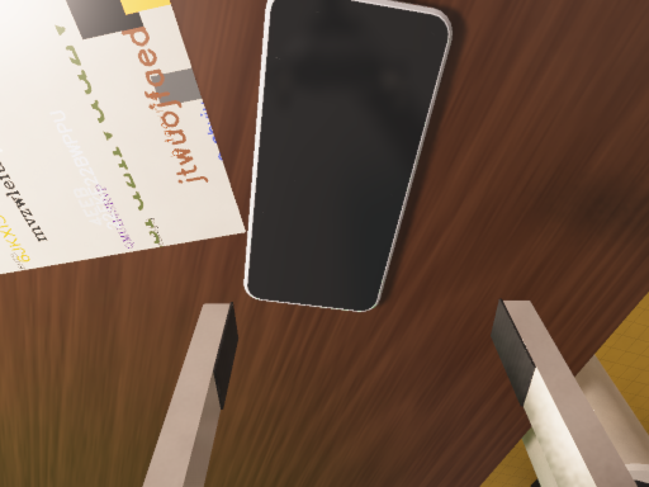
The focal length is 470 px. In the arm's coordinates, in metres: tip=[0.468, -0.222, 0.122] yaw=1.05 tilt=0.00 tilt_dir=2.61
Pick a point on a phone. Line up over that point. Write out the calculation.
Phone: at (337, 145)
Spot straight below the gripper: (347, 164)
Error right in the image ≈ -0.005 m
Error up in the image ≈ 0.009 m
Image right, in the arm's axes = (cos(yaw), sin(yaw)) = (cos(1.05), sin(1.05)) = (0.498, 0.867)
Image up, in the arm's axes = (-sin(yaw), cos(yaw)) = (-0.867, 0.498)
Move = error right × image right + error up × image up = -0.005 × (0.498, 0.867) + 0.009 × (-0.867, 0.498) = (-0.010, 0.000) m
Goal = tip + move = (0.468, -0.222) + (-0.010, 0.000) = (0.458, -0.222) m
Length of the move = √((-0.010)² + 0.000²) = 0.010 m
Lined up already (within 0.02 m)? 0.010 < 0.02, so yes
